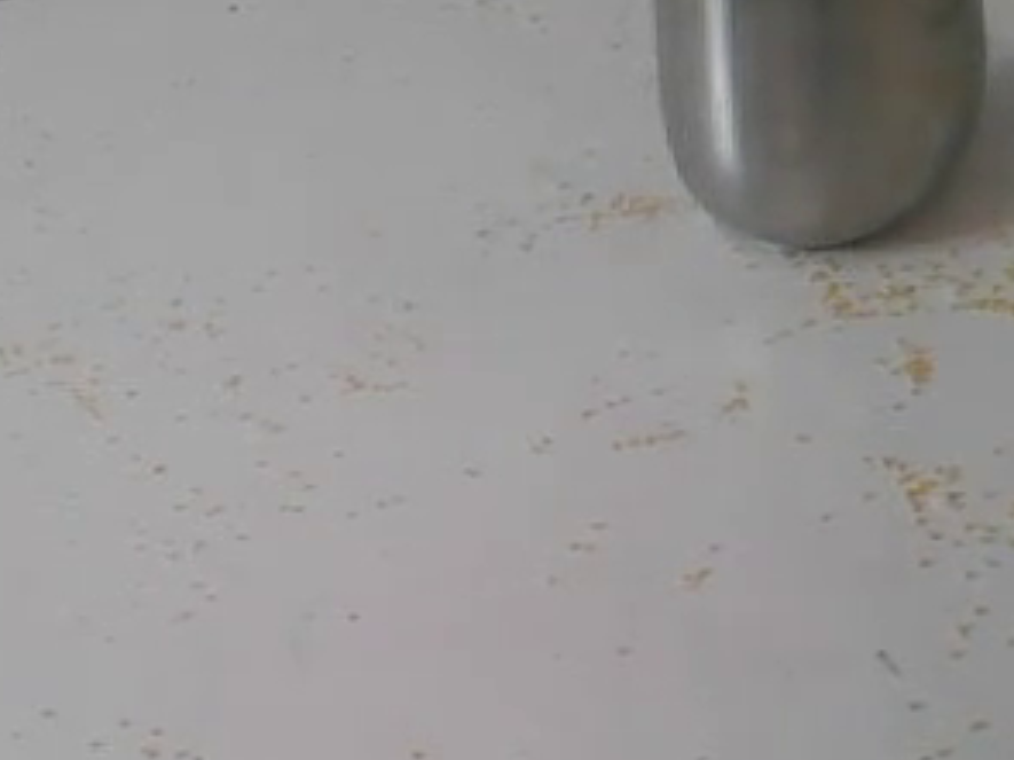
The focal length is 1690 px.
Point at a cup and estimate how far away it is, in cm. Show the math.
Pixel: (819, 1)
Opposite edges: (661, 63), (984, 63)
Size in pixels = 984 - 661 = 323 px
Real size ≈ 7.1 cm
Depth = focal length * real size / size in pixels = 1690 * 7.1 / 323 = 37.1 cm
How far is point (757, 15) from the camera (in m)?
0.362
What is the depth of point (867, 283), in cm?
39.4
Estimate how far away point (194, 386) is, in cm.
43.6
